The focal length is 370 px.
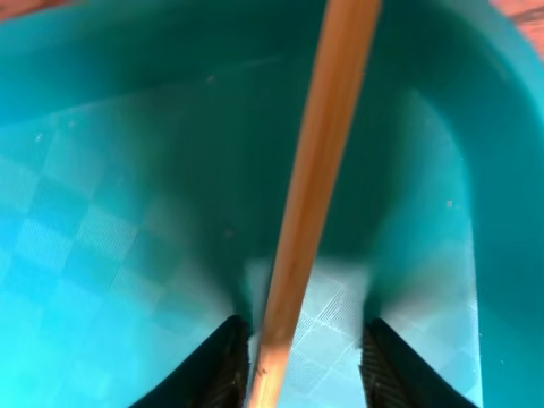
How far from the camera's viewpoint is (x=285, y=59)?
0.242 feet

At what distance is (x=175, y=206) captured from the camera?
0.089 m

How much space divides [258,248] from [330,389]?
49mm

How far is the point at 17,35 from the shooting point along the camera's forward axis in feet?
0.217

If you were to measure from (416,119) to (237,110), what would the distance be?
0.038 metres

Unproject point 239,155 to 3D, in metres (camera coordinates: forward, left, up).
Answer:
(0.082, 0.007, 0.011)

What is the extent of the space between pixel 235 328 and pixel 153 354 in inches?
1.35

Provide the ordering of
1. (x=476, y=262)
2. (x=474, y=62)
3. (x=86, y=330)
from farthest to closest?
(x=86, y=330), (x=476, y=262), (x=474, y=62)

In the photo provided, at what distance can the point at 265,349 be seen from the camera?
0.305 feet

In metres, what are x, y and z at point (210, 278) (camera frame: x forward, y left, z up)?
(0.094, 0.015, -0.019)

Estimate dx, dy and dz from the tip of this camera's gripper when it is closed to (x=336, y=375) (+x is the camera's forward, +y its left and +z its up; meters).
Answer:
(0.007, -0.010, -0.014)

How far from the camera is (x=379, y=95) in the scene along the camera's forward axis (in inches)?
2.90

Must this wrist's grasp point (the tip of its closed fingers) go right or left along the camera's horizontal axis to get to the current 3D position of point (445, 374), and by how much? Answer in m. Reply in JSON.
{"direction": "right", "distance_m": 0.040}

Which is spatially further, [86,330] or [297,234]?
[86,330]

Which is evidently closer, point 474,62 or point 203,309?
point 474,62

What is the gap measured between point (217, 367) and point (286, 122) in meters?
0.050

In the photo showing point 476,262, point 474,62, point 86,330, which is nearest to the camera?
point 474,62

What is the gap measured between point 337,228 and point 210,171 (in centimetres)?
3.2

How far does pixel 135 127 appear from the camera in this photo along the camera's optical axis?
0.271ft

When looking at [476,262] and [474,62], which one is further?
[476,262]

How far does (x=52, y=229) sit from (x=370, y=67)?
8.4 centimetres

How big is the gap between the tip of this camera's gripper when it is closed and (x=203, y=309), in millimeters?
27

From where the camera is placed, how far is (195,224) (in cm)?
9.0

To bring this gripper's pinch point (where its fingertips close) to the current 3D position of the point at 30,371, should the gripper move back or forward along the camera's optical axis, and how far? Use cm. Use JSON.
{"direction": "forward", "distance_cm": 1.9}

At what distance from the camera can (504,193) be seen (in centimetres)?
7.1

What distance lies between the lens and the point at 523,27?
67 millimetres

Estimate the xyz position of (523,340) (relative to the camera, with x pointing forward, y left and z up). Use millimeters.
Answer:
(81, -59, -32)
